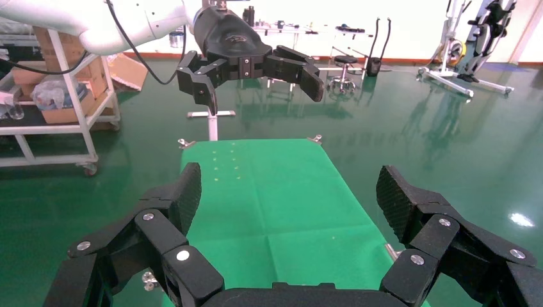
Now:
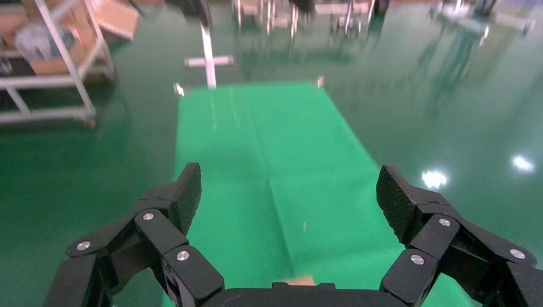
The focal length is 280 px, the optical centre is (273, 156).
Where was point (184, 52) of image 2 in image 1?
[188, 104]
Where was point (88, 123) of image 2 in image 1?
[89, 170]
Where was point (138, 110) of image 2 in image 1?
[140, 158]
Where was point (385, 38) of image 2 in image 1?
[377, 96]
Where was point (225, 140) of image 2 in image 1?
[225, 193]
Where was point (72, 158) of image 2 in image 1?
[69, 205]
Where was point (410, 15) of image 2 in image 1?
[399, 77]
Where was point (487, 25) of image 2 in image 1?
[471, 87]
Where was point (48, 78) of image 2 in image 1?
[57, 126]
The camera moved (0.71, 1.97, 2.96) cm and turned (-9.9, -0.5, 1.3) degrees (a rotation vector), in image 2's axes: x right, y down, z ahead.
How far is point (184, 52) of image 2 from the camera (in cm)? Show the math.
Match in image 1: (188, 104)
Lens distortion: small
Corrected for the turn = (188, 104) rotated by (9.9, 0.5, -1.3) degrees = (185, 54)
Parallax in y = 54 − 52 = 2 px, too small to triangulate
Estimated depth ≈ 300.7 cm
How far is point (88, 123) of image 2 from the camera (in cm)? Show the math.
Match in image 1: (89, 170)
Lens distortion: small
Corrected for the turn = (89, 170) rotated by (9.9, 0.5, -1.3) degrees = (91, 126)
Parallax in x = 91 − 88 = 3 px, too small to triangulate
Estimated depth ≈ 201.1 cm
